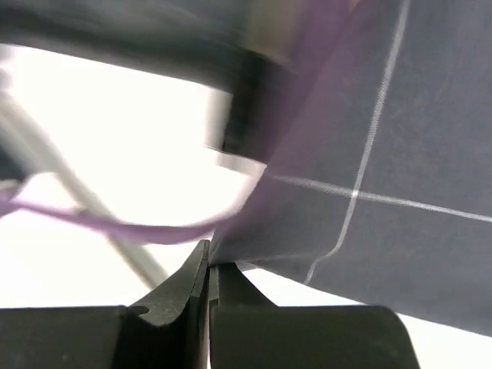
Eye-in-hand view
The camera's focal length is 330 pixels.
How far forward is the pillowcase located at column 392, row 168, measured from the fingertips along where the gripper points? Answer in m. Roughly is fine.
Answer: 0.04 metres.
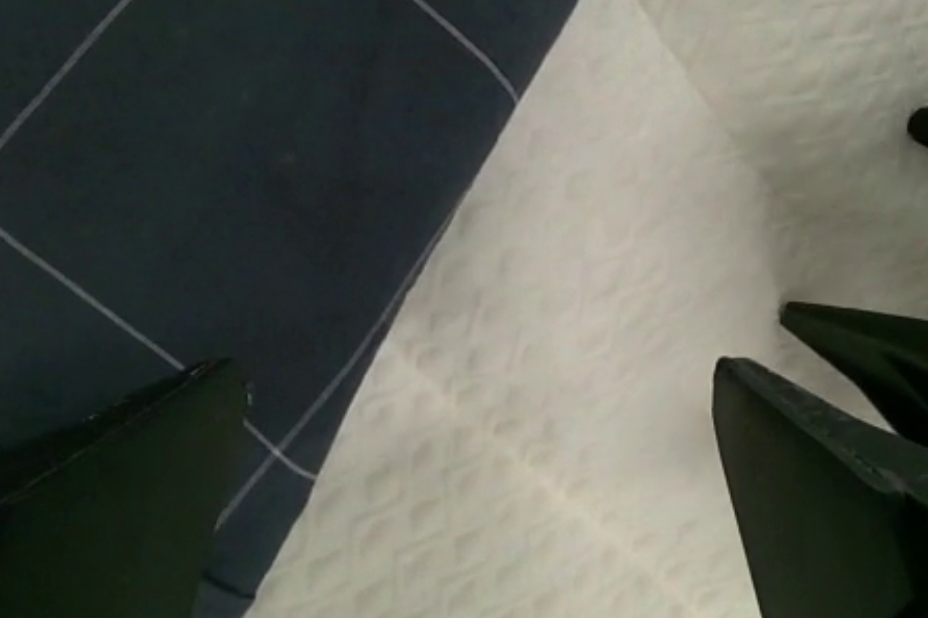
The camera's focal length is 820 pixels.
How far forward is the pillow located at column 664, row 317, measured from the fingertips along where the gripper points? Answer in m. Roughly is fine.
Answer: 0.07 metres.
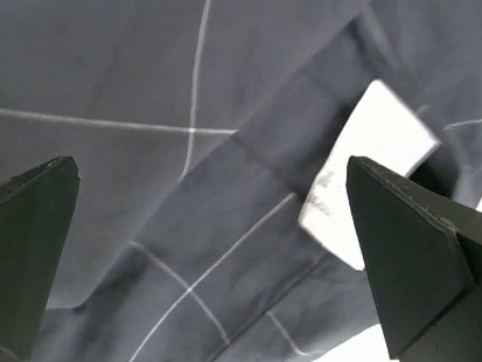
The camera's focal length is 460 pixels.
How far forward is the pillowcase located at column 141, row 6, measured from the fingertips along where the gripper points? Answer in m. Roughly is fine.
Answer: 0.06 metres.
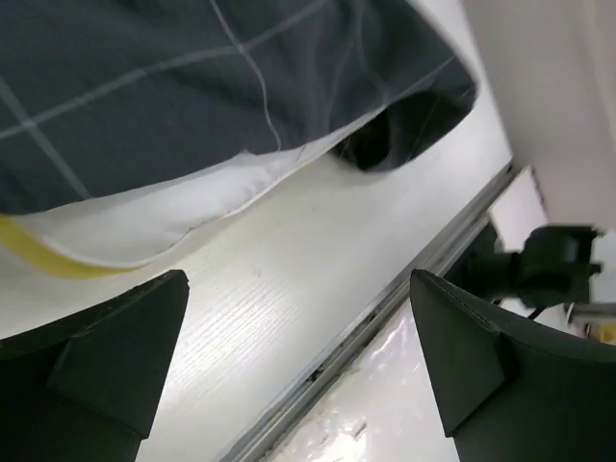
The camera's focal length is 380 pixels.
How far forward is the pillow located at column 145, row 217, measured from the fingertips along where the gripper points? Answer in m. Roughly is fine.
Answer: 0.03 metres.
